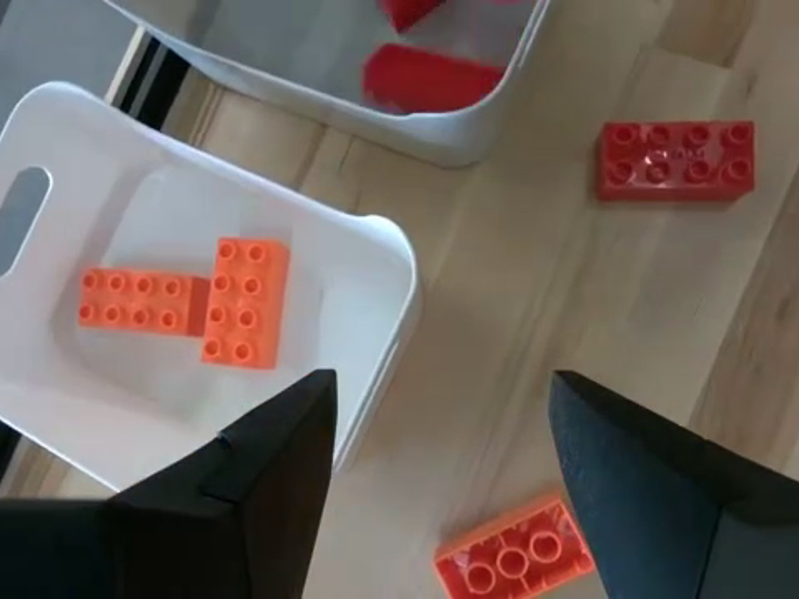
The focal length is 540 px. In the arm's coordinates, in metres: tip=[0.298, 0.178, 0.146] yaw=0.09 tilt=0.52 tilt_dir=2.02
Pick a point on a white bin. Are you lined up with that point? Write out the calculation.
White bin: pixel (109, 393)
Going straight down, the gripper lands at: (489, 387)
Error right in the picture ≈ -0.200 m
Error up in the picture ≈ -0.004 m
Picture right, in the arm's axes = (cos(yaw), sin(yaw)) = (cos(0.09), sin(0.09)) = (0.996, 0.090)
Picture up, in the arm's axes = (-sin(yaw), cos(yaw)) = (-0.090, 0.996)
Move = error right × picture right + error up × picture up = -0.200 × (0.996, 0.090) + (-0.004) × (-0.090, 0.996) = (-0.199, -0.022) m
Goal = tip + move = (0.298, 0.178) + (-0.199, -0.022) = (0.099, 0.156) m
Distance to move = √((-0.199)² + (-0.022)²) = 0.200 m
Lined up (within 0.02 m)? 0.200 ≥ 0.02, so no
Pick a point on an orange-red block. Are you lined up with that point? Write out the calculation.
Orange-red block: pixel (523, 554)
Going straight down, the gripper lands at: (489, 387)
Error right in the picture ≈ 0.015 m
Error up in the picture ≈ -0.072 m
Picture right, in the arm's axes = (cos(yaw), sin(yaw)) = (cos(0.09), sin(0.09)) = (0.996, 0.090)
Picture up, in the arm's axes = (-sin(yaw), cos(yaw)) = (-0.090, 0.996)
Move = error right × picture right + error up × picture up = 0.015 × (0.996, 0.090) + (-0.072) × (-0.090, 0.996) = (0.021, -0.070) m
Goal = tip + move = (0.298, 0.178) + (0.021, -0.070) = (0.319, 0.108) m
Distance to move = √(0.021² + (-0.070)²) = 0.073 m
Lined up (within 0.02 m)? 0.073 ≥ 0.02, so no
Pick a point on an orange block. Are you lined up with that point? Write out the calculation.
Orange block: pixel (245, 301)
Going straight down, the gripper lands at: (489, 387)
Error right in the picture ≈ -0.114 m
Error up in the picture ≈ 0.040 m
Picture right, in the arm's axes = (cos(yaw), sin(yaw)) = (cos(0.09), sin(0.09)) = (0.996, 0.090)
Picture up, in the arm's axes = (-sin(yaw), cos(yaw)) = (-0.090, 0.996)
Move = error right × picture right + error up × picture up = -0.114 × (0.996, 0.090) + 0.040 × (-0.090, 0.996) = (-0.117, 0.030) m
Goal = tip + move = (0.298, 0.178) + (-0.117, 0.030) = (0.181, 0.208) m
Distance to move = √((-0.117)² + 0.030²) = 0.121 m
Lined up (within 0.02 m)? 0.121 ≥ 0.02, so no
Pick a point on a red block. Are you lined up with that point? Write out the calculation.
Red block: pixel (668, 160)
Going straight down, the gripper lands at: (489, 387)
Error right in the picture ≈ 0.082 m
Error up in the picture ≈ 0.099 m
Picture right, in the arm's axes = (cos(yaw), sin(yaw)) = (cos(0.09), sin(0.09)) = (0.996, 0.090)
Picture up, in the arm's axes = (-sin(yaw), cos(yaw)) = (-0.090, 0.996)
Move = error right × picture right + error up × picture up = 0.082 × (0.996, 0.090) + 0.099 × (-0.090, 0.996) = (0.073, 0.106) m
Goal = tip + move = (0.298, 0.178) + (0.073, 0.106) = (0.371, 0.284) m
Distance to move = √(0.073² + 0.106²) = 0.129 m
Lined up (within 0.02 m)? 0.129 ≥ 0.02, so no
